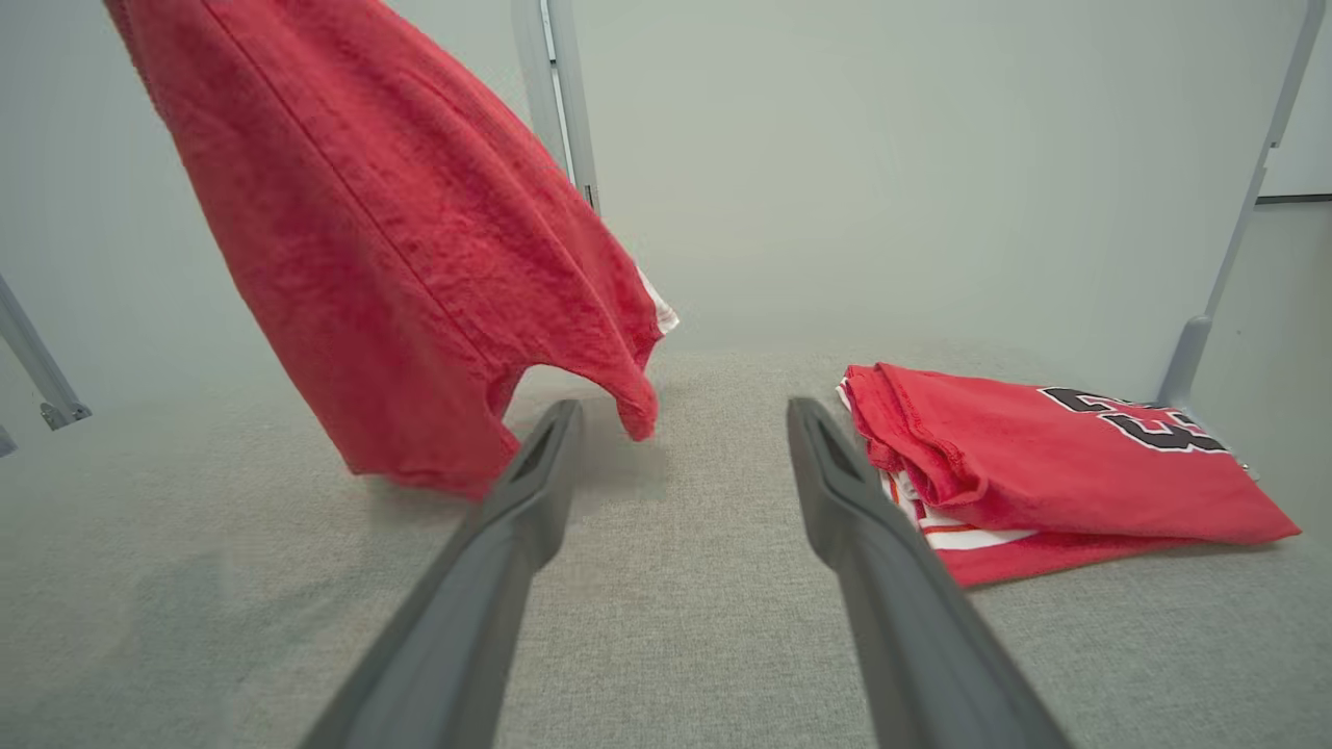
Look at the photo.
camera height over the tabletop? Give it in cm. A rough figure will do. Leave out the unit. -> 23
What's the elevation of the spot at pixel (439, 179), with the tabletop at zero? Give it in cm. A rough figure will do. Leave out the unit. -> 19
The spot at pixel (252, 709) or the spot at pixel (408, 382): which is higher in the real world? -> spot at pixel (408, 382)
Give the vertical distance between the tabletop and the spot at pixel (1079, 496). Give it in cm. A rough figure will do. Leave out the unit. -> 3
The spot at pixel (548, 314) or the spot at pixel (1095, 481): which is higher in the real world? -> spot at pixel (548, 314)
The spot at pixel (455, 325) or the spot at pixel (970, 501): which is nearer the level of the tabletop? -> spot at pixel (970, 501)
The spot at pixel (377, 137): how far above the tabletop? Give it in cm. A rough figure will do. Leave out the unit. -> 21
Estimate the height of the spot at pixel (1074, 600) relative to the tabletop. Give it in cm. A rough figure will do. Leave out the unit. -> 0
